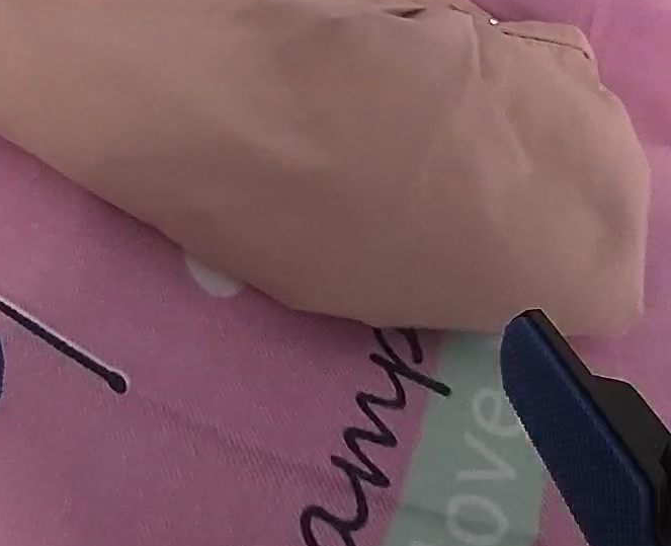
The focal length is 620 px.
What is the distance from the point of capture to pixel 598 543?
76 mm

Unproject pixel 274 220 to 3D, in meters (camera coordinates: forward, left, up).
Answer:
(0.209, 0.020, 0.018)

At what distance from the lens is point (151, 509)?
169mm

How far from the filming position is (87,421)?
0.601ft

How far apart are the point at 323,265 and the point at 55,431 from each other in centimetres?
10.3

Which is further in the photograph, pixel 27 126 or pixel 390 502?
pixel 27 126

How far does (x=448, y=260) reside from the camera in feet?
0.66

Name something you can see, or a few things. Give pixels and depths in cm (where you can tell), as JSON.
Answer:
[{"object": "peach garment", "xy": [281, 141]}, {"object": "pink bedspread", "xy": [150, 505], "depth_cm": 17.0}]

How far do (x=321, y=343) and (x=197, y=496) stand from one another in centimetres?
6.9

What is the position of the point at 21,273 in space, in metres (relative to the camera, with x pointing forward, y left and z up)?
(0.214, 0.116, -0.004)

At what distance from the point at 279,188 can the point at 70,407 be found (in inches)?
3.93

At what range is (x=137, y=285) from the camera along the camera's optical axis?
220mm

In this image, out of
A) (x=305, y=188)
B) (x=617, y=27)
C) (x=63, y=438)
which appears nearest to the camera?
(x=63, y=438)

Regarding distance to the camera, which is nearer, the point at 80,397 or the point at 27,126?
the point at 80,397

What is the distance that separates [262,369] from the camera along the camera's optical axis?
0.21m

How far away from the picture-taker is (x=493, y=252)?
0.20 meters

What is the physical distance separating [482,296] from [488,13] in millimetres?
227

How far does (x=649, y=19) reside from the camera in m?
0.33
